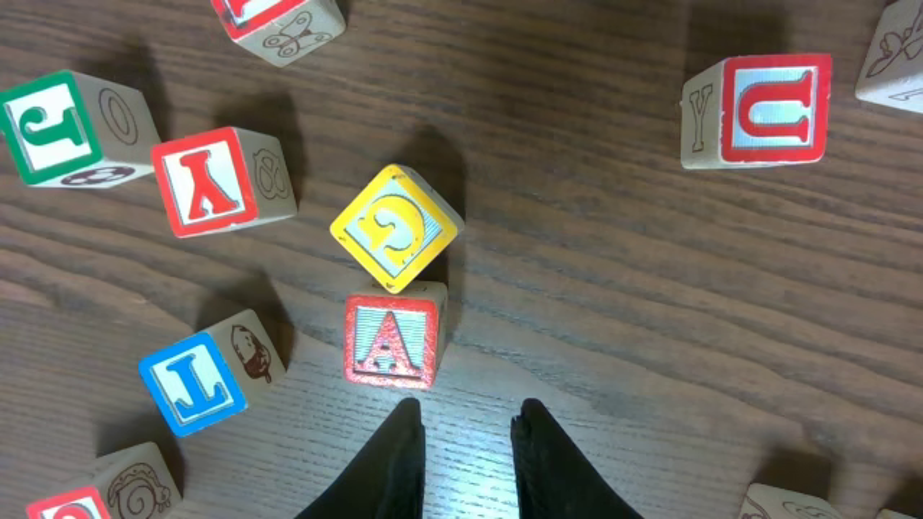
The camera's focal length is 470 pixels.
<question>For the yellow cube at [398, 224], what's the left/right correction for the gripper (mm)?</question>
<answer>left 20</answer>
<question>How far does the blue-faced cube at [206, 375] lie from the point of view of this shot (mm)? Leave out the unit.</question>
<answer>157</answer>
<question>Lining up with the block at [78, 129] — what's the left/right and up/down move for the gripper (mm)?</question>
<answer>left 122, then up 45</answer>
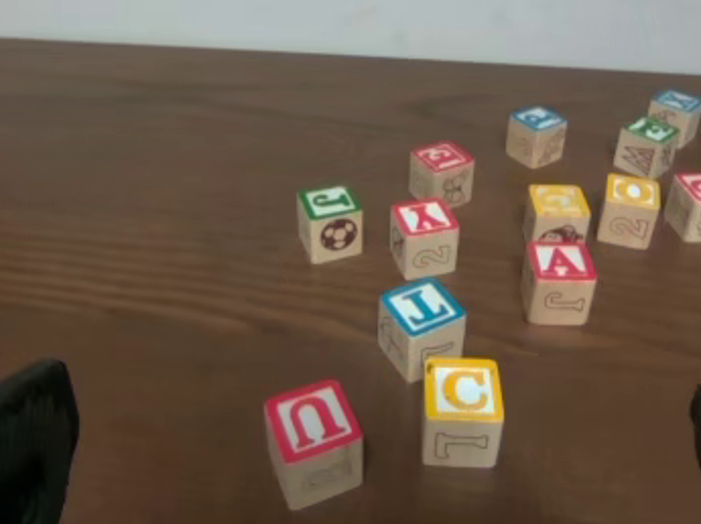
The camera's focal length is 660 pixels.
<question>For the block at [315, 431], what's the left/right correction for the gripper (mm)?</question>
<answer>left 23</answer>
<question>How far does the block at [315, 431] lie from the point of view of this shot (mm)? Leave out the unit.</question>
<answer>243</answer>
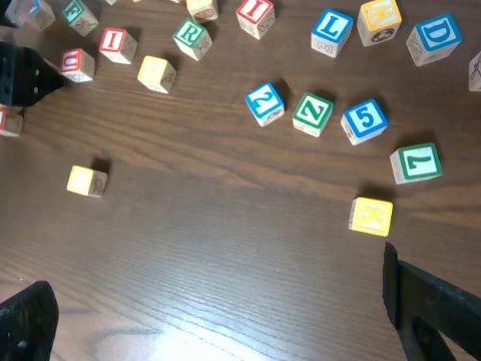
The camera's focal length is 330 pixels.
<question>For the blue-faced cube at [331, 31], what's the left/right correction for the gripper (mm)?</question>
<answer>right 119</answer>
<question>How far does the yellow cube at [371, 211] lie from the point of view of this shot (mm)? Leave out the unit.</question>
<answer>292</answer>
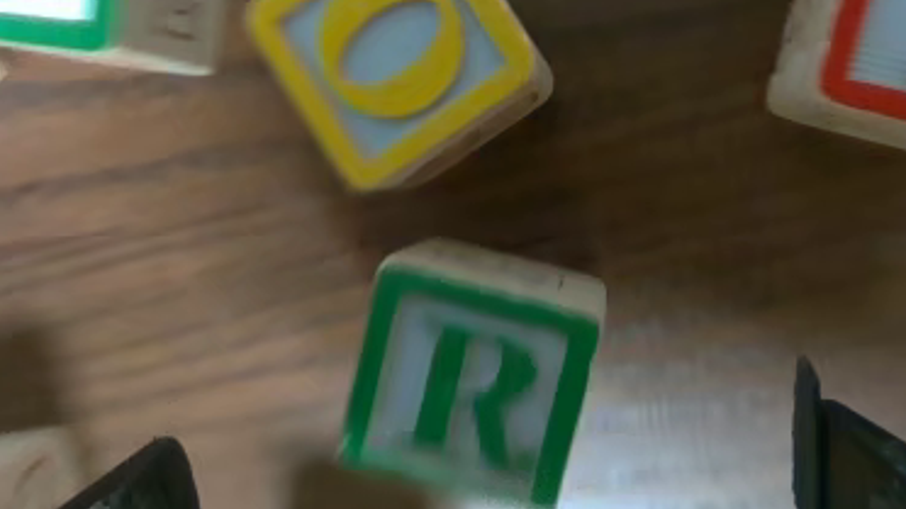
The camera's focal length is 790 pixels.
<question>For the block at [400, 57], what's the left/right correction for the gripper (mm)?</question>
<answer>left 10</answer>
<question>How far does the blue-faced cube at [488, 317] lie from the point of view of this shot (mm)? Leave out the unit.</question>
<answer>103</answer>
